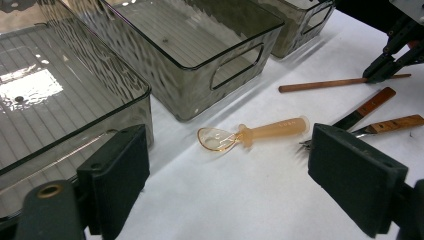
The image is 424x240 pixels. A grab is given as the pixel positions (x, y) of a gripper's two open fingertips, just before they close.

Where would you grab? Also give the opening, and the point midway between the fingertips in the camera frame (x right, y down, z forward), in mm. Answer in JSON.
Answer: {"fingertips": [[263, 120], [276, 147]], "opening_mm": 36, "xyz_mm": [64, 15, 241]}

